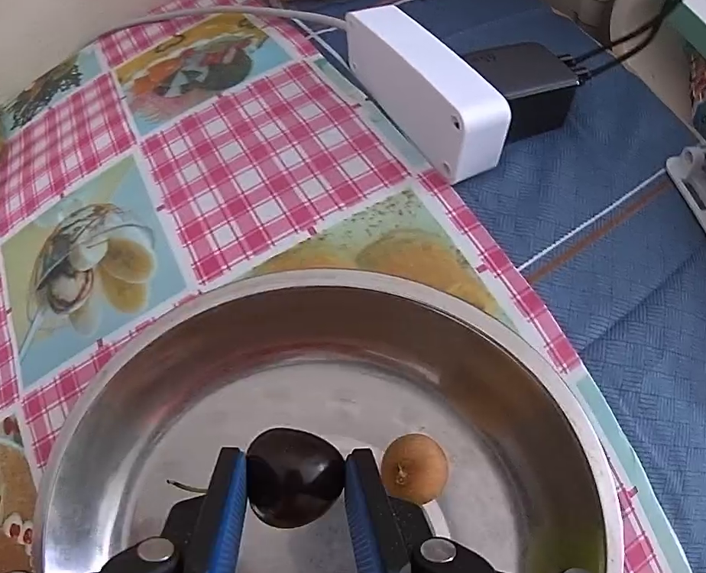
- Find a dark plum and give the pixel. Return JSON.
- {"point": [293, 477]}
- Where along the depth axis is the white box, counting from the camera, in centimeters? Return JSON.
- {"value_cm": 21.0}
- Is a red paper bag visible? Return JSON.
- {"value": false}
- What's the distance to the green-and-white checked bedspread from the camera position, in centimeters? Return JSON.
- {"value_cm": null}
